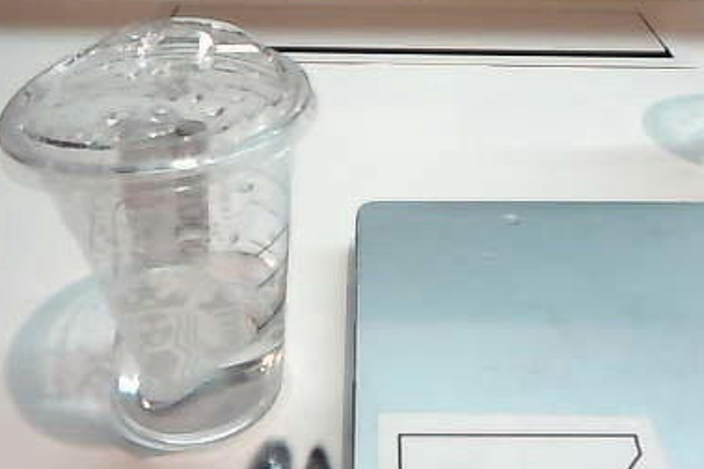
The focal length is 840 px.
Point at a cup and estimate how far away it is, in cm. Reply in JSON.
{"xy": [159, 134], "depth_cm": 24.0}
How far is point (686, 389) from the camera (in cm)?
29.7
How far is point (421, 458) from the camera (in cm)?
26.8
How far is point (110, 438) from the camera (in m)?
0.299
